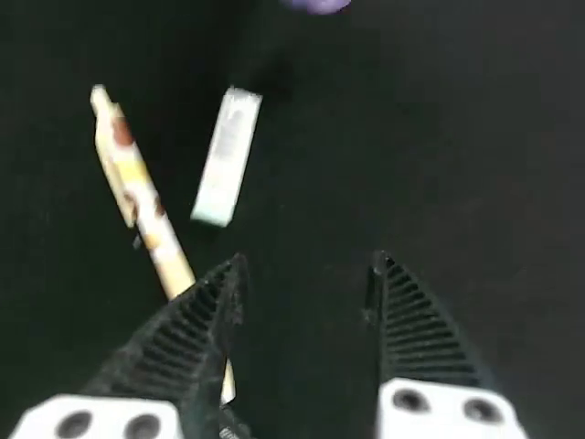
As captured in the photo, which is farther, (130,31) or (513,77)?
(513,77)

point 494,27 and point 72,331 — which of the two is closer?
point 72,331

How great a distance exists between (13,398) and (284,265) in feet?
0.422

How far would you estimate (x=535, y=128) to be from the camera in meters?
0.276

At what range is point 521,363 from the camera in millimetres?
248

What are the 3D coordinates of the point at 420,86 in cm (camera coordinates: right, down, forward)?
(8.1, -7.9, 25.3)

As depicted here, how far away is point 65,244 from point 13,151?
0.046 meters

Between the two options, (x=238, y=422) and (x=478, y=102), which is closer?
(x=238, y=422)

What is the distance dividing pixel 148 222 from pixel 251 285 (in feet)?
0.190

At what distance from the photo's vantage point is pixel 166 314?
0.104 metres

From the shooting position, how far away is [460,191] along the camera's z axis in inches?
9.89

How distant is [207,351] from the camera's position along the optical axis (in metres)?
0.095

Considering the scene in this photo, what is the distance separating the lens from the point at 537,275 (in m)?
0.260

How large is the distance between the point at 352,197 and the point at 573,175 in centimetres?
16.7

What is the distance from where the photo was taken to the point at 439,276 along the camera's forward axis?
0.239 meters

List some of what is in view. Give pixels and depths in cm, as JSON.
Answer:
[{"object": "pen", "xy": [138, 194], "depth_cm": 19.0}]

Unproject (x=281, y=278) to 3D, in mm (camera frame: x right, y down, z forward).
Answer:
(-3, 32, 210)

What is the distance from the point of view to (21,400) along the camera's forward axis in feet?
0.558
